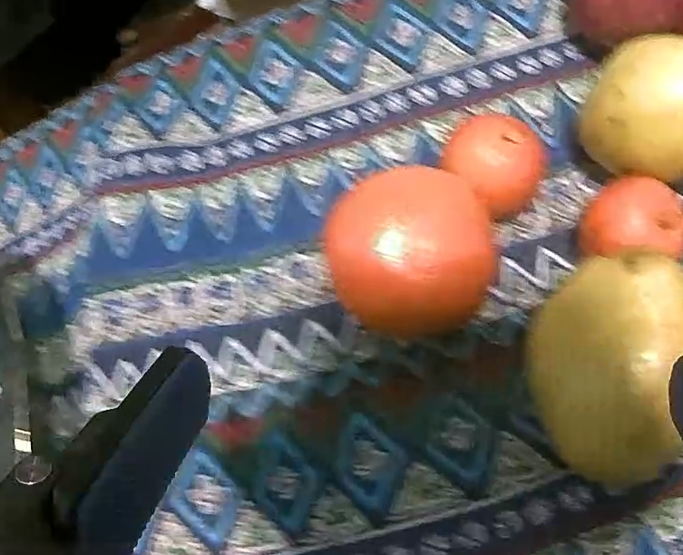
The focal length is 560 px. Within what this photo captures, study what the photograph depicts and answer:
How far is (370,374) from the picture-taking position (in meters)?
0.231

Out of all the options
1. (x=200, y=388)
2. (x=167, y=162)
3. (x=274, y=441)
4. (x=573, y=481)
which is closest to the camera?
(x=200, y=388)

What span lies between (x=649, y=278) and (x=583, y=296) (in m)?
0.022

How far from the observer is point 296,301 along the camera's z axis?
9.74 inches

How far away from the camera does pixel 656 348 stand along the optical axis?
14.8cm

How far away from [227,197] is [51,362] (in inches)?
5.41

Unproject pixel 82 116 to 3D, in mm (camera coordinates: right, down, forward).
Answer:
(-173, -96, 325)

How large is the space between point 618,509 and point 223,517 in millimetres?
153

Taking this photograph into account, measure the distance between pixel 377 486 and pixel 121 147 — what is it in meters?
0.210

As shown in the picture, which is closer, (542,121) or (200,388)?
(200,388)

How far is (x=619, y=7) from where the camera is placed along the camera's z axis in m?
0.213

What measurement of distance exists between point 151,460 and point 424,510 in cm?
14.0

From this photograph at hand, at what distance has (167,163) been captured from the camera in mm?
279

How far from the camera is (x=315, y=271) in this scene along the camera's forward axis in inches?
9.93

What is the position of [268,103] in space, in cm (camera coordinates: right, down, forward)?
(-4.1, -9.2, 28.9)

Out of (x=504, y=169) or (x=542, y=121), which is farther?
(x=542, y=121)

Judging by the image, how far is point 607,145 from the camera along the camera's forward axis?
202 millimetres

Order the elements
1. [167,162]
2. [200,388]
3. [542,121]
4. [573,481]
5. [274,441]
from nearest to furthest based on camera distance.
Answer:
[200,388]
[573,481]
[274,441]
[542,121]
[167,162]

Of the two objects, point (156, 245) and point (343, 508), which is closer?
point (343, 508)

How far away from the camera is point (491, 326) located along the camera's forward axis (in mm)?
229

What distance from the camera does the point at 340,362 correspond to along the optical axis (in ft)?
0.770

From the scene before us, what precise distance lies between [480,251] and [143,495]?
0.146 meters

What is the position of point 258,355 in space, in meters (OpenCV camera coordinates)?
(-0.036, 0.034, 0.239)
